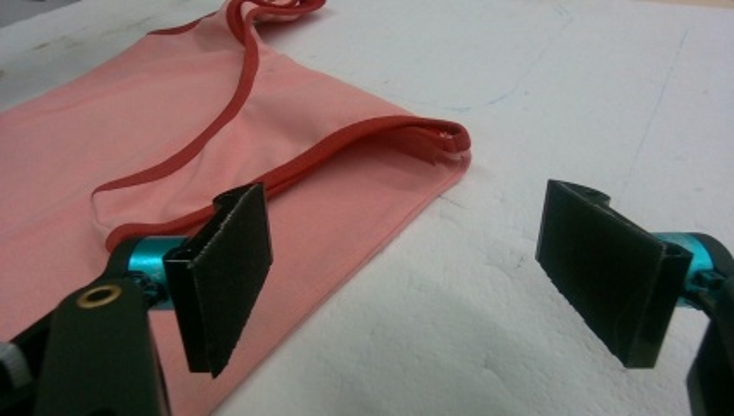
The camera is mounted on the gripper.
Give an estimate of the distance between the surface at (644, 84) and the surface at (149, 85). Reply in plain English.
Looks like 13.2 in.
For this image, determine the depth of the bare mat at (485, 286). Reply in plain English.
It's 5.3 in away.
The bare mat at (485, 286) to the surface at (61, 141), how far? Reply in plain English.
roughly 10.9 in
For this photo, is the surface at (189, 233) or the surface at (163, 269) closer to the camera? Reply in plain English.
The surface at (163, 269) is nearer.
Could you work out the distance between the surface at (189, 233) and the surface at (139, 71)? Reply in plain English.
Estimated: 8.9 in.
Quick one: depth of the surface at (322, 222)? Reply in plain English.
Around 6.4 in.
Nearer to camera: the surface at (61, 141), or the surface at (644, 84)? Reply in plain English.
The closer one is the surface at (644, 84).
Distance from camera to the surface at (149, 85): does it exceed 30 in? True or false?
False.
